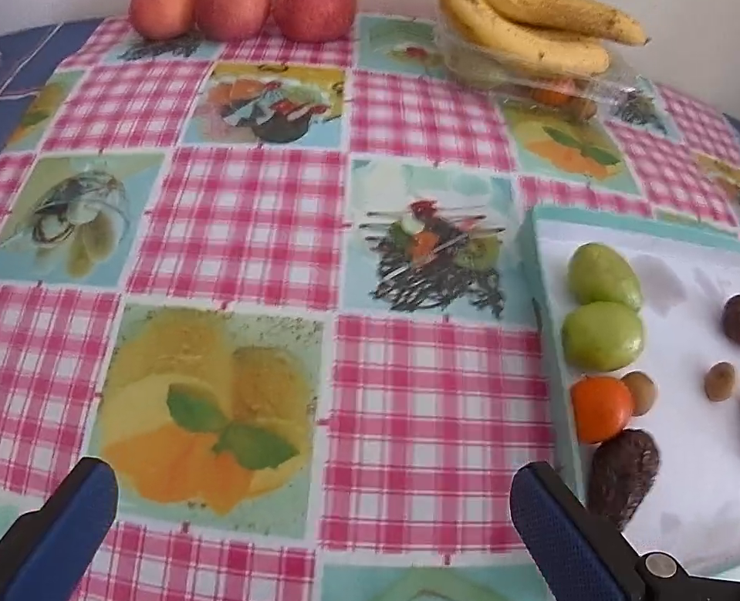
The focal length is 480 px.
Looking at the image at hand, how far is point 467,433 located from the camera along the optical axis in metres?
0.234

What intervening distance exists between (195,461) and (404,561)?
0.111m

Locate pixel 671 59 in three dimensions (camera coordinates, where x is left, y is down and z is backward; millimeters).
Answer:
(-399, -309, -463)

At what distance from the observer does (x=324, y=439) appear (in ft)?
0.735

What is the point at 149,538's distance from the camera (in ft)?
0.604

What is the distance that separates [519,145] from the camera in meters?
0.349

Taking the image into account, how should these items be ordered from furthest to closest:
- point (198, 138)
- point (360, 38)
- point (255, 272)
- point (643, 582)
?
1. point (360, 38)
2. point (198, 138)
3. point (255, 272)
4. point (643, 582)

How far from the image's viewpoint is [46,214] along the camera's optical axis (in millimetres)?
272

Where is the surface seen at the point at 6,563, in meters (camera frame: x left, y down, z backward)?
(0.060, 0.045, -0.053)

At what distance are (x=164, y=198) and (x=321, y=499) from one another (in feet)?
0.702

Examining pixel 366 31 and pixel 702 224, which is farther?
pixel 366 31

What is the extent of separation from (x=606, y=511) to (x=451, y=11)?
1.201ft

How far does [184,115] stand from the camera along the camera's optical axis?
0.328 m

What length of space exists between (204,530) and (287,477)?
0.047 m

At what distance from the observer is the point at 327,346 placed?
0.250 metres

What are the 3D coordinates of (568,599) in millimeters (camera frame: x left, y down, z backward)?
(-42, 58, -75)

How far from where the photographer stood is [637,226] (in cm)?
29.9

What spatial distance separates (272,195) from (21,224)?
0.603 ft

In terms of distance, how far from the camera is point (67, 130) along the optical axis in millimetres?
314

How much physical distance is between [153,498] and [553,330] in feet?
0.717

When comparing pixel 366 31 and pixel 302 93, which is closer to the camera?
pixel 302 93

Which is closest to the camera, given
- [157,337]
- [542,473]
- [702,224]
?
[542,473]
